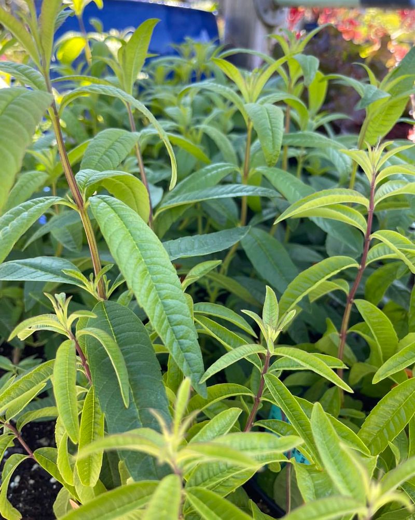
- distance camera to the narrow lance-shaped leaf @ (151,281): 0.273 metres.
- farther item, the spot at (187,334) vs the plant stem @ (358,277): The plant stem @ (358,277).
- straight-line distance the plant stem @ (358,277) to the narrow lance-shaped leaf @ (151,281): 0.118 metres.
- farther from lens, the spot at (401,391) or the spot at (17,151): The spot at (401,391).
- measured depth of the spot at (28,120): 0.249 metres.
